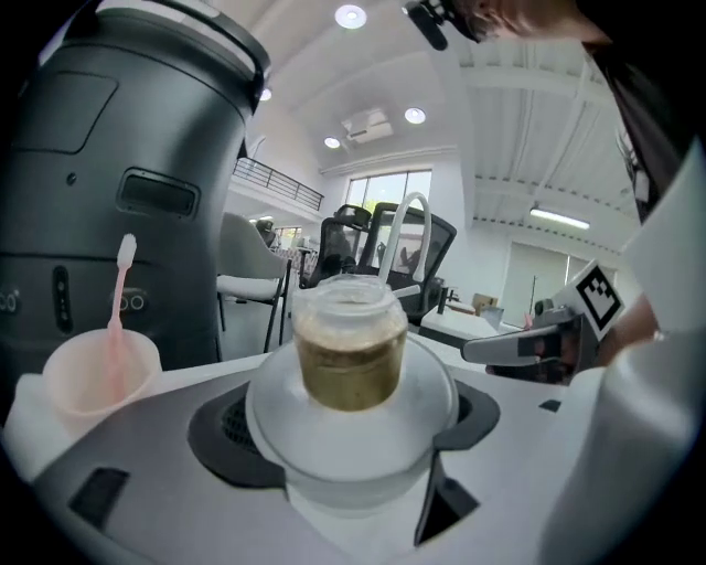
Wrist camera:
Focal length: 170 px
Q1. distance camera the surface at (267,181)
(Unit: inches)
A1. Approximately 191.0 in

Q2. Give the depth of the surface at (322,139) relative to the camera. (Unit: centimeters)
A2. Approximately 498.3 cm

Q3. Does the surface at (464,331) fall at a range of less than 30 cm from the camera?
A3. No

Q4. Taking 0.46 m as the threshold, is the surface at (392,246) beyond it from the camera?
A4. No

